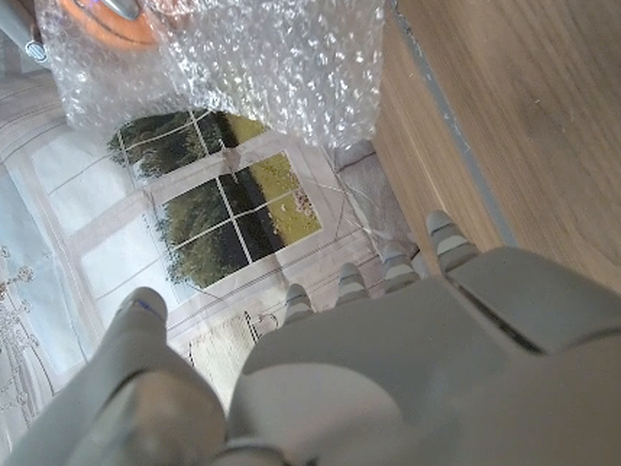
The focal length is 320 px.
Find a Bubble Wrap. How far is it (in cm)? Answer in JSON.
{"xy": [267, 18], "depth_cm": 21.6}
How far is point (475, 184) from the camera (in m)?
0.287
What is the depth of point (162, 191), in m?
0.527
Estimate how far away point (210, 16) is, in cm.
22.7
